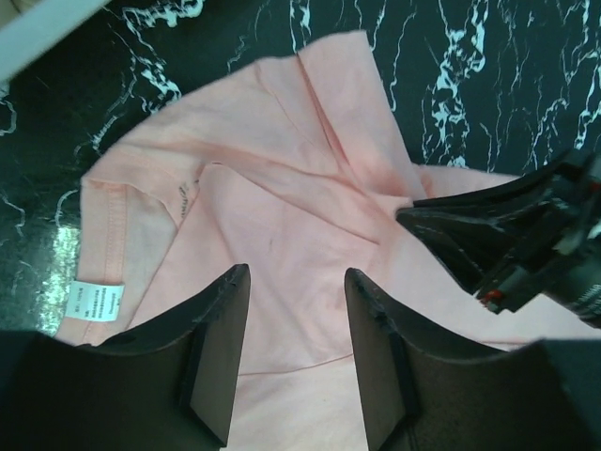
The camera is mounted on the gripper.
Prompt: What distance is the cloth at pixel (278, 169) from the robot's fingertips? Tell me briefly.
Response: About 16.5cm.

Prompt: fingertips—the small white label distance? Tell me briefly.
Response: Around 17.4cm, I'd say.

